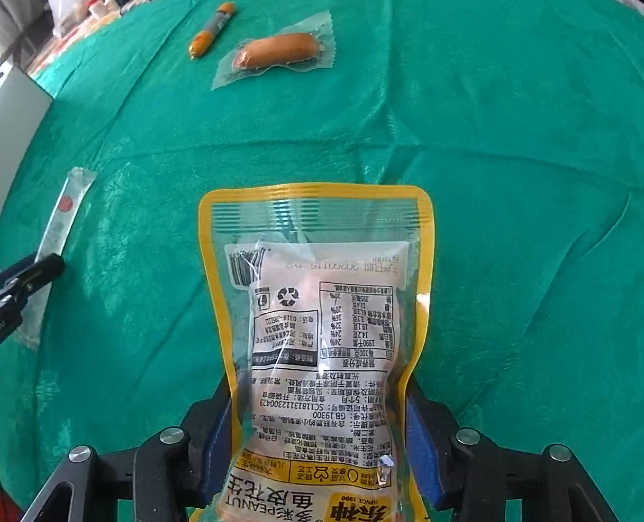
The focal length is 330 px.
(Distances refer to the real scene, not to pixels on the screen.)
point-to-point distance the point at (551, 107)–the point at (484, 148) - 0.072 m
dist the point at (105, 179) to the point at (314, 373) - 0.226 m
the point at (484, 148) camera range - 0.154 m
the point at (378, 222) depth estimate - 0.132 m
estimated depth of the point at (551, 107) - 0.155 m
